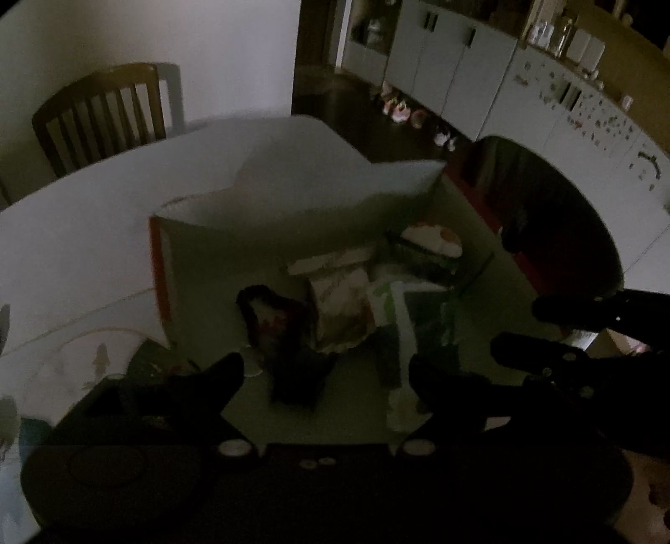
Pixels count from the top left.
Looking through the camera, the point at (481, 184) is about 606 millimeters away.
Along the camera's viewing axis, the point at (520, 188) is 552 millimeters out.
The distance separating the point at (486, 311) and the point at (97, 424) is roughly 313 millimeters.
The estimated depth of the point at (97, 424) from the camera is 60 millimeters.
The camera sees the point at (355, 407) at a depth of 246 millimeters.
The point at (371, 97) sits 2113 millimeters from the camera.
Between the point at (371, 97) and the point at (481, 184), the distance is 1956 millimeters.
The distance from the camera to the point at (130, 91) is 697 millimeters.
